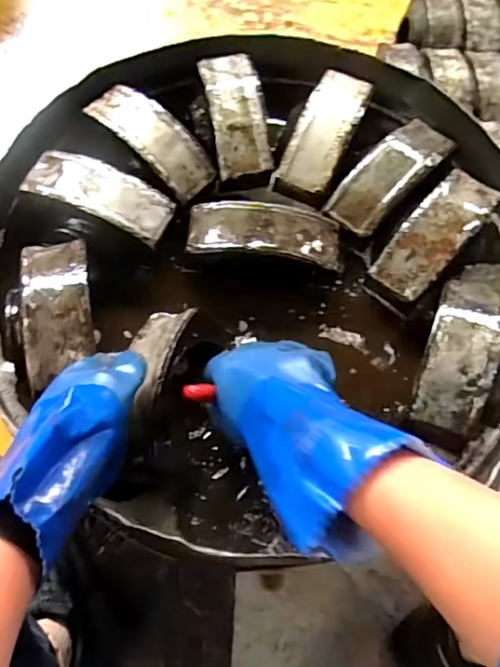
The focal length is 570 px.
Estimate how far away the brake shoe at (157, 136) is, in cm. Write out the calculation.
Edges: (104, 92), (206, 185)
Real span across the view ≈ 15.6 cm
Span in pixels = √((206 − 104)² + (185 − 92)²) = 138 px
Distance from the camera = focal length × real span / span in pixels = 570 × 15.6 / 138 = 64.4 cm
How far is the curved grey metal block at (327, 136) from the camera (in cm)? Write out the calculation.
Edges: (350, 76), (292, 196)
Real span across the view ≈ 15.4 cm
Span in pixels = √((350 − 292)² + (196 − 76)²) = 133 px
Distance from the camera = focal length × real span / span in pixels = 570 × 15.4 / 133 = 66.0 cm
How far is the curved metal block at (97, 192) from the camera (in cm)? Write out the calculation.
Edges: (35, 163), (169, 222)
Real span across the view ≈ 15.7 cm
Span in pixels = √((169 − 35)² + (222 − 163)²) = 146 px
Distance from the camera = focal length × real span / span in pixels = 570 × 15.7 / 146 = 61.3 cm
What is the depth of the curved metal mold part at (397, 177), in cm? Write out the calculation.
Edges: (432, 129), (340, 223)
Real span across the view ≈ 14.6 cm
Span in pixels = √((432 − 340)² + (223 − 129)²) = 132 px
Distance from the camera = focal length × real span / span in pixels = 570 × 14.6 / 132 = 63.0 cm
